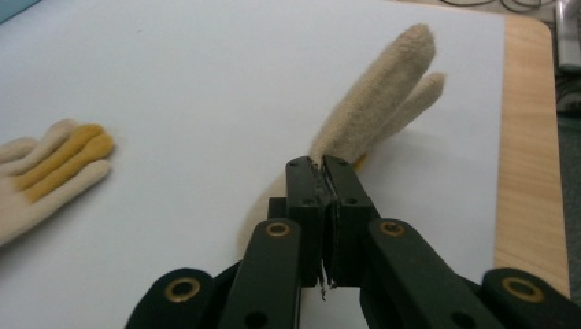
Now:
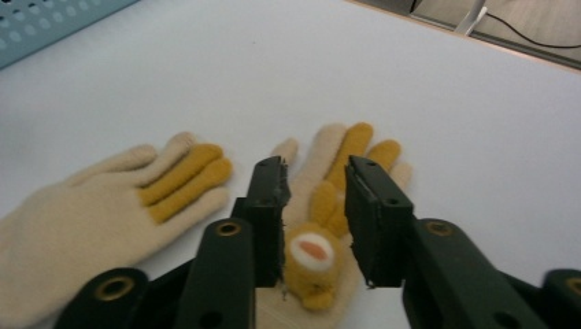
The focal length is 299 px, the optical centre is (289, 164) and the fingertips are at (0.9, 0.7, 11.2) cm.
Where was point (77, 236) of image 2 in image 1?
out of view
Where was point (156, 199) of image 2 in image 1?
[32, 182]
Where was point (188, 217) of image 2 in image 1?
[65, 190]
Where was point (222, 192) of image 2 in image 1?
[103, 164]
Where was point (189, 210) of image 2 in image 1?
[66, 184]
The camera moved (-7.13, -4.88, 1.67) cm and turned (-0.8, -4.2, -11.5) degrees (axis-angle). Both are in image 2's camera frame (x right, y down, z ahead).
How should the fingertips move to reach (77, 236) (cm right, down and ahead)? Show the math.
In image 1: out of view, so can't triangulate
Depth ≈ 17.3 cm
Right of the camera = (x - centre x) × depth / focal length = (77 - 289) × 17.3 / 299 = -12.3 cm
Down from the camera = (y - centre y) × depth / focal length = (236 - 164) × 17.3 / 299 = 4.2 cm
Offset = (right, down, depth) - fingertips = (-12.3, 4.2, 17.3) - (0.9, 0.7, 11.2) = (-13.2, 3.5, 6.1) cm
Between the fingers? no
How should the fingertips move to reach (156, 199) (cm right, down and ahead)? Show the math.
In image 1: (32, 182)
Lens distortion: small
With the camera's turn undone = (32, 182) rotated by (0.8, 4.2, 11.5) degrees = (70, 130)
Shift in x = 70 - 156 = -86 px
Pixels from centre = 70 - 289 = -219 px
Depth = (focal length × move right - pixels from centre × move ahead) / shift = (299 × (-7.13) - (-219) × 1.67) / (-86) = (-2131.87 - (-365.73)) / (-86) = -1766.14 / (-86) = 20.5 cm
Right of the camera = (x - centre x) × depth / focal length = (156 - 289) × 20.5 / 299 = -9.1 cm
Down from the camera = (y - centre y) × depth / focal length = (199 - 164) × 20.5 / 299 = 2.4 cm
Offset = (right, down, depth) - fingertips = (-9.1, 2.4, 20.5) - (0.9, 0.7, 11.2) = (-10.0, 1.7, 9.3) cm
Between the fingers? no
